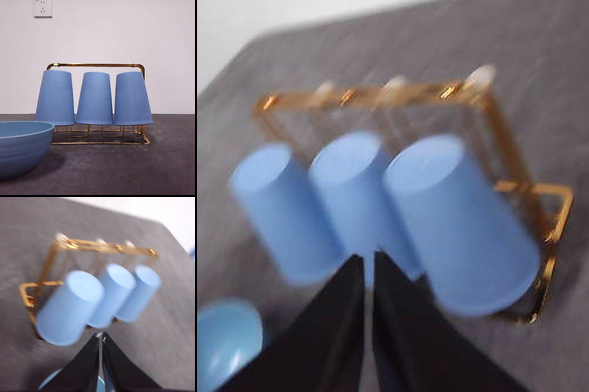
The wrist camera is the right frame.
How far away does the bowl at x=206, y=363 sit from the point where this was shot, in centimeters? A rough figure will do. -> About 48 centimeters
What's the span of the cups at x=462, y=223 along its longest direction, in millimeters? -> About 125 millimeters
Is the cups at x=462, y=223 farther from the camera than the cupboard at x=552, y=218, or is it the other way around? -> The cupboard
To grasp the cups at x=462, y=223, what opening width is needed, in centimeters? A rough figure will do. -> About 7 centimeters
